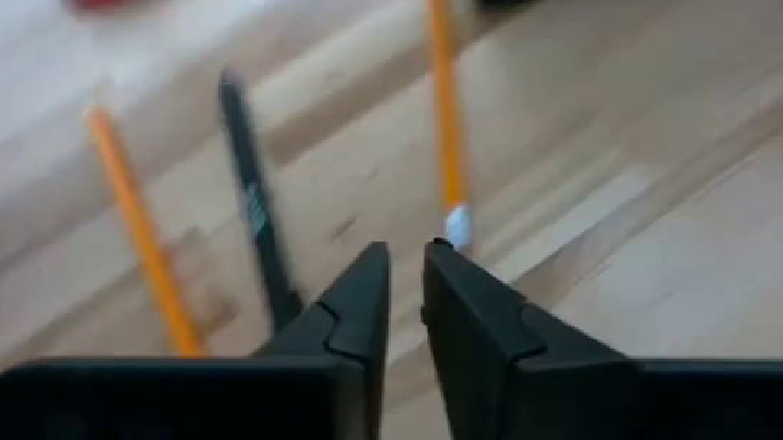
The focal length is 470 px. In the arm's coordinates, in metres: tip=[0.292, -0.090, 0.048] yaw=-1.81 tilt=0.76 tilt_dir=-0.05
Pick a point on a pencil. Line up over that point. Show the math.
Pencil: pixel (157, 273)
Going straight down, the gripper lands at: (430, 304)
Offset right in the image ≈ -0.108 m
Offset up in the image ≈ 0.014 m
Image right, in the arm's axes = (cos(yaw), sin(yaw)) = (cos(-1.81), sin(-1.81)) = (-0.237, -0.972)
Image up, in the arm's axes = (-sin(yaw), cos(yaw)) = (0.972, -0.237)
Move = offset right × image right + offset up × image up = -0.108 × (-0.237, -0.972) + 0.014 × (0.972, -0.237) = (0.039, 0.102) m
Target = tip + move = (0.292, -0.090) + (0.039, 0.102) = (0.331, 0.012) m
Distance to move = √(0.039² + 0.102²) = 0.109 m
Already lined up (within 0.02 m)? 0.109 ≥ 0.02, so no
